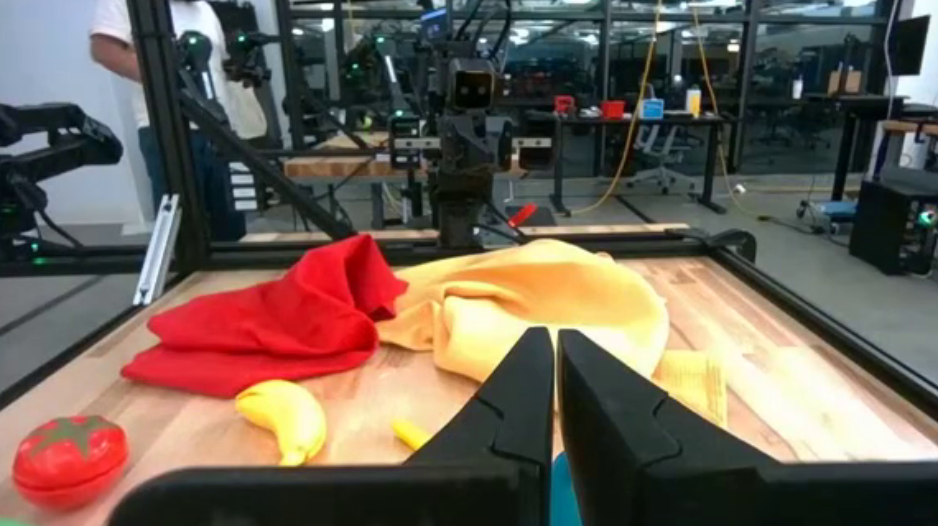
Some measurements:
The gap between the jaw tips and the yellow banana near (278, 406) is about 34.2 cm.
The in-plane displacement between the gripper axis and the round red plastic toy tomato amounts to 27.4 cm to the left and 16.6 cm down.
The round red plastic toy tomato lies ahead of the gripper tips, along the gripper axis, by 15.6 cm.
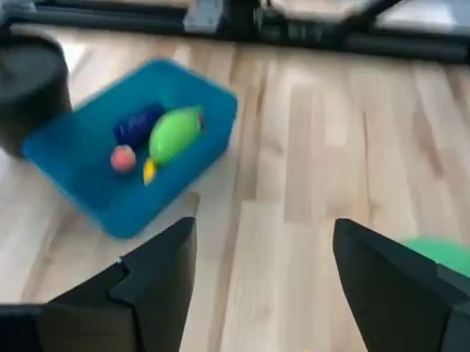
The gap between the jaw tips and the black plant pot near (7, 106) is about 35.5 cm.
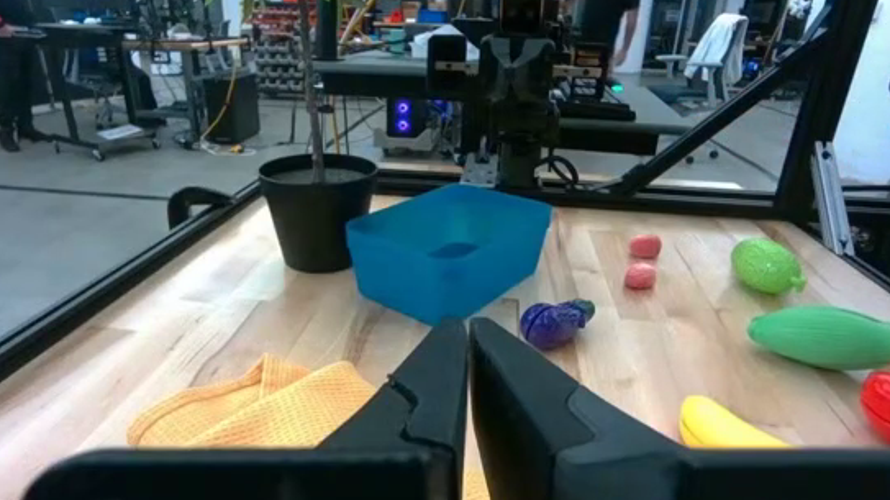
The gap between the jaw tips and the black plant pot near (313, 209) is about 44.5 cm.
